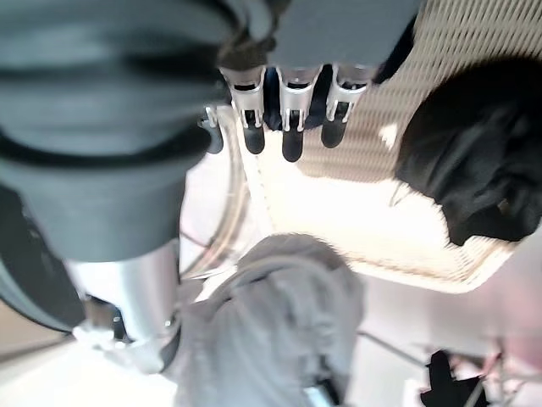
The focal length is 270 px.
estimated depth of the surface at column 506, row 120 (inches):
8
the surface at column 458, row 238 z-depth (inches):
11
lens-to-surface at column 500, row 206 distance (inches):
10
